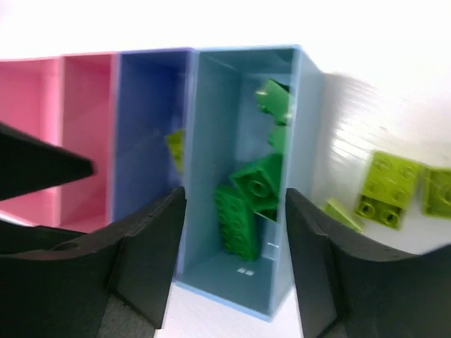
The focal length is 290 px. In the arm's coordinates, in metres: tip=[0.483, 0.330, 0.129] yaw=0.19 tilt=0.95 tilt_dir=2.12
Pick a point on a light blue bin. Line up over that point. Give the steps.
Light blue bin: at (228, 129)
Where the gripper would land: (274, 185)
Gap right in the picture ≈ -0.050 m
Gap up in the picture ≈ 0.041 m
Picture right, in the arm's axes = (cos(yaw), sin(yaw)) = (cos(0.19), sin(0.19)) = (0.982, 0.189)
Picture up, in the arm's axes = (-sin(yaw), cos(yaw)) = (-0.189, 0.982)
Move = gap right × picture right + gap up × picture up = -0.050 × (0.982, 0.189) + 0.041 × (-0.189, 0.982) = (-0.057, 0.031) m
Goal = tip + move = (0.483, 0.330) + (-0.057, 0.031) = (0.426, 0.361) m
Length of the move = √((-0.057)² + 0.031²) = 0.065 m
Lined up before the move (within 0.02 m)? 0.065 ≥ 0.02, so no
